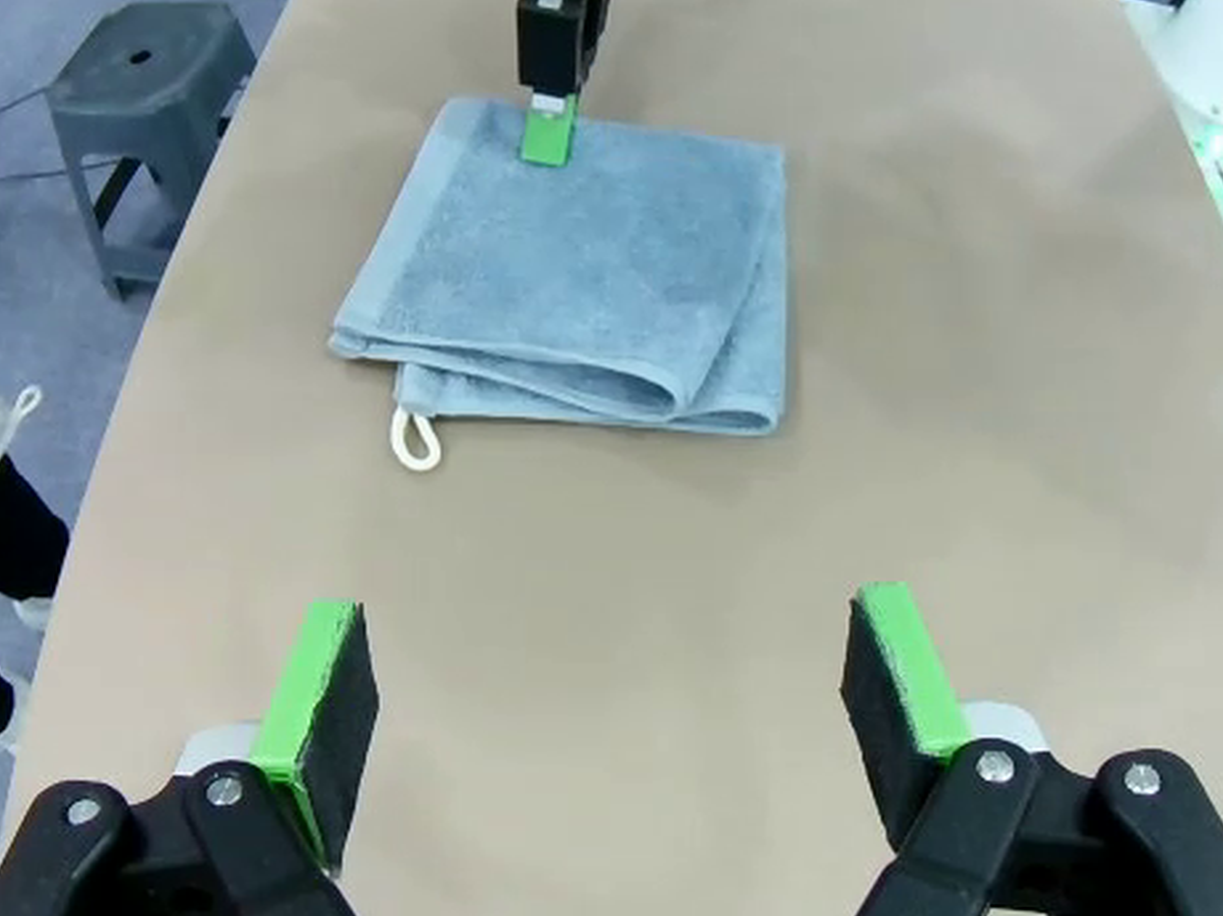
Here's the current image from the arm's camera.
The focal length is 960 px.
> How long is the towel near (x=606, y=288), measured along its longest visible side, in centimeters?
19.5 centimeters.
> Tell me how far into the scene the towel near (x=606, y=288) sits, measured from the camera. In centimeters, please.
44.8 centimeters.
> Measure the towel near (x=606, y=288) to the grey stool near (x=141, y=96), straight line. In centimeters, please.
107.4 centimeters.
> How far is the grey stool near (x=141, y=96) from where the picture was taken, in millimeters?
1223 millimeters.
